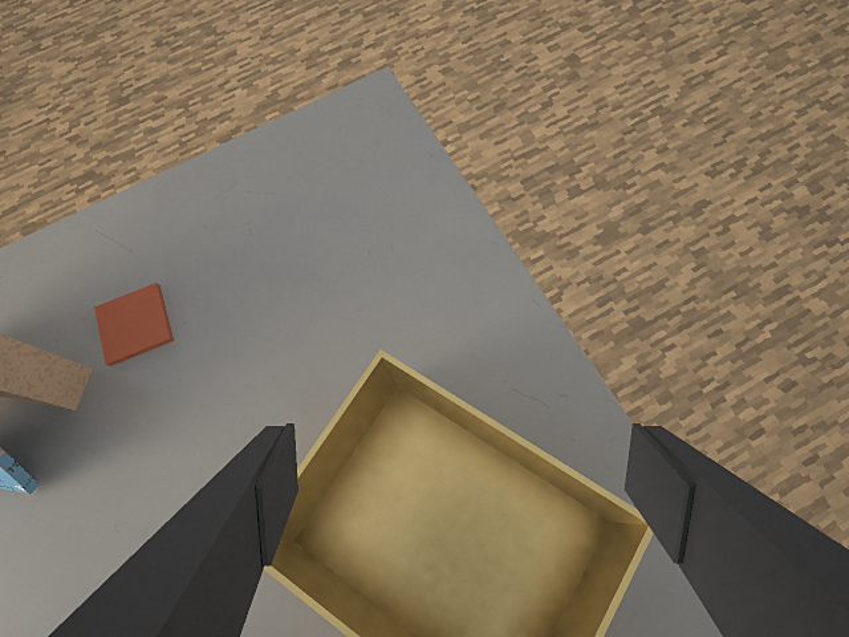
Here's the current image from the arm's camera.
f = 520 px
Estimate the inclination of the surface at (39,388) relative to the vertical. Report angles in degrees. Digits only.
0

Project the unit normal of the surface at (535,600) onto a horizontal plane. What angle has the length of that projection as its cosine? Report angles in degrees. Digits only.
90

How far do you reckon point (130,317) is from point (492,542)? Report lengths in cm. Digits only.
34

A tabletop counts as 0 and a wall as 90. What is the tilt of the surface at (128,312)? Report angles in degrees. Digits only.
0

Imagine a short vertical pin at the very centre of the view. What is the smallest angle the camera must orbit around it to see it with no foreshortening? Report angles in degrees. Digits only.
69

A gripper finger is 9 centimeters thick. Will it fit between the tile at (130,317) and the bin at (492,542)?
yep

